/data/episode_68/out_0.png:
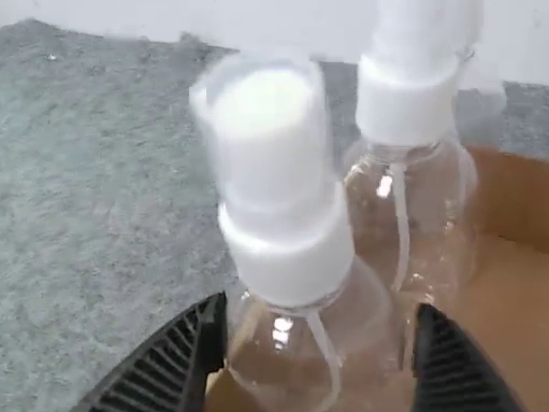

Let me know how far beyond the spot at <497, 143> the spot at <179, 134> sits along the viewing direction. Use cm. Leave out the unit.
6.4
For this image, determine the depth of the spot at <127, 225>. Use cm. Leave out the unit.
28.0
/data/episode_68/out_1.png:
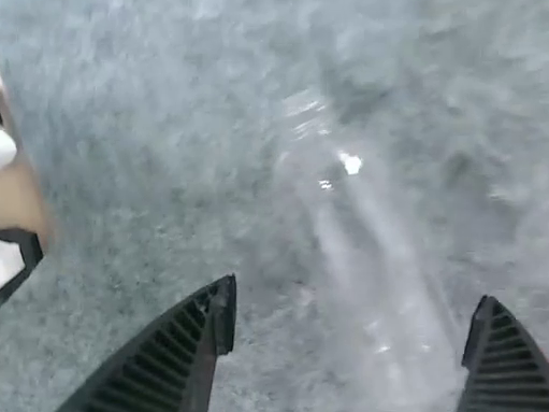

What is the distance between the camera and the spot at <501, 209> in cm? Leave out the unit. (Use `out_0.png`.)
20.8
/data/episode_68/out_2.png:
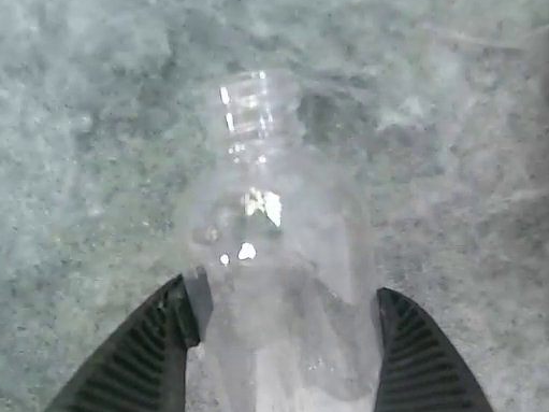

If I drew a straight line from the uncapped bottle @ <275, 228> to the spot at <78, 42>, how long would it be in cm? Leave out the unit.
7.6
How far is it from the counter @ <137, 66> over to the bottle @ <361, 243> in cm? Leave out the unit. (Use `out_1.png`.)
11.0
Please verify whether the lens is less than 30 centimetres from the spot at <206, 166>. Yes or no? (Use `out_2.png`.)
yes
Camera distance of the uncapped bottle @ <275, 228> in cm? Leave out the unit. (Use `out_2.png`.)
13.9
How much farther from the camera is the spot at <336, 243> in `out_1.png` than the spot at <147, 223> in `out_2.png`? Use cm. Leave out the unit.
4.4
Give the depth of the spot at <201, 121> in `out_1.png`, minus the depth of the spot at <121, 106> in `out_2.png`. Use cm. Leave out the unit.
4.2
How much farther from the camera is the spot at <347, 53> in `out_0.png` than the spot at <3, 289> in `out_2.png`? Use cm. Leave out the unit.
20.4
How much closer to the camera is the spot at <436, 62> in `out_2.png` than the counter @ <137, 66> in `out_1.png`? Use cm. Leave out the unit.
4.1
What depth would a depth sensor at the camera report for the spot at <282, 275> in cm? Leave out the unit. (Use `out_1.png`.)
19.6
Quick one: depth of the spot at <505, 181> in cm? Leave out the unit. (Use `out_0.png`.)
19.7
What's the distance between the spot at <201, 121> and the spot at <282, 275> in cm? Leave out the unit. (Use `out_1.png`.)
6.9
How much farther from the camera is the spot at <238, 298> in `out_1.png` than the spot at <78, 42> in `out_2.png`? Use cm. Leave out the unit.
5.7
